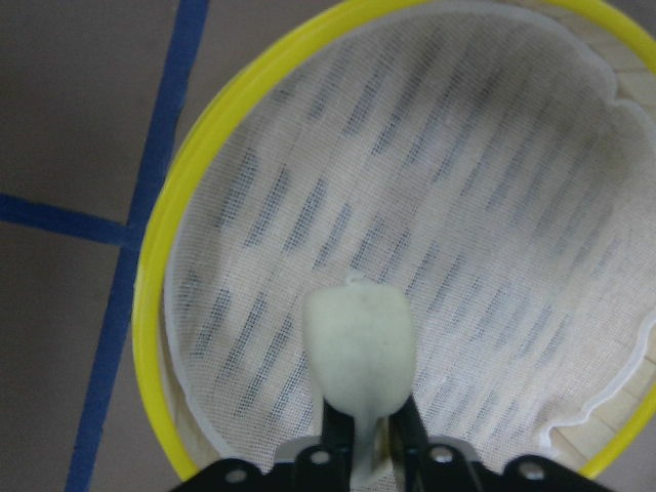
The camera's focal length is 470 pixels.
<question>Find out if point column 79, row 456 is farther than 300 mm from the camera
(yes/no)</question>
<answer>no</answer>
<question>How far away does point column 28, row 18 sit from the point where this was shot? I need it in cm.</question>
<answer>16.1</answer>
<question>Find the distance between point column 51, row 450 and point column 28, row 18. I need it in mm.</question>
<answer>176</answer>
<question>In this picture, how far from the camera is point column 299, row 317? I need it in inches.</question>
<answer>8.1</answer>
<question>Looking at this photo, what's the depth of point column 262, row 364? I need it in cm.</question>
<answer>19.8</answer>
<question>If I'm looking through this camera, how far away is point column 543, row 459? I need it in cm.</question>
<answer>12.0</answer>
